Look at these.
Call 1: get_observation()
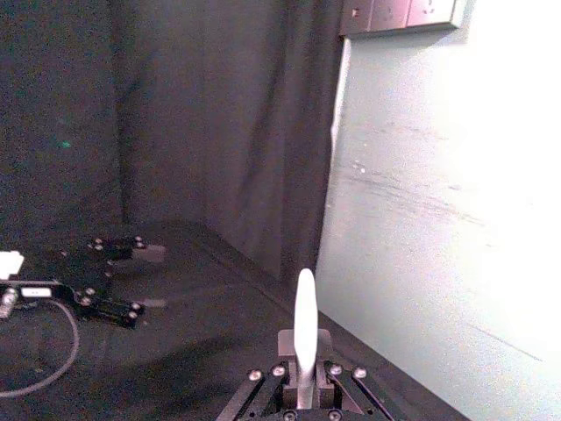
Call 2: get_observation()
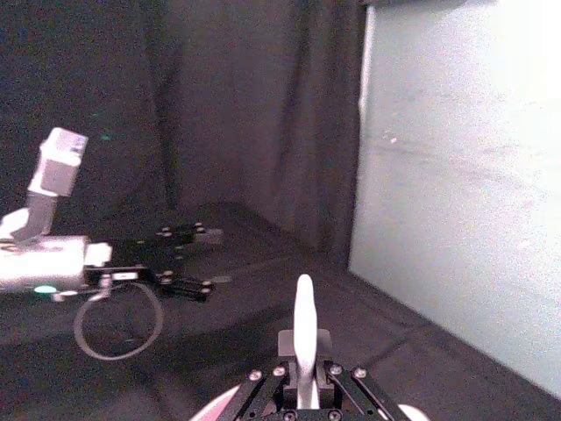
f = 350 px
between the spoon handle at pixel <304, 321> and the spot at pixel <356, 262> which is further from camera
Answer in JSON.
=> {"result": "spot at pixel <356, 262>"}
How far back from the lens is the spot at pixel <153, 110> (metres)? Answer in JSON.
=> {"result_m": 0.718}
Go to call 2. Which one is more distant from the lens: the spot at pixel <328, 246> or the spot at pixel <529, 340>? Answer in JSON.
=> {"result": "spot at pixel <328, 246>"}
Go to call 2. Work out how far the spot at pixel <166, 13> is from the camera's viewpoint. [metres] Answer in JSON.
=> {"result_m": 0.668}
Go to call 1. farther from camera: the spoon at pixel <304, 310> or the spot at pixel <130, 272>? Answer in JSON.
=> {"result": "spot at pixel <130, 272>"}
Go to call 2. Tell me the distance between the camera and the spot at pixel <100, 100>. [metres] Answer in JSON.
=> {"result_m": 0.665}
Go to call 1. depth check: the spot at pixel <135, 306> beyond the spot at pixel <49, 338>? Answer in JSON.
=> {"result": false}
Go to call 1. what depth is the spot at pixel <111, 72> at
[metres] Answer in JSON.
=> {"result_m": 0.645}
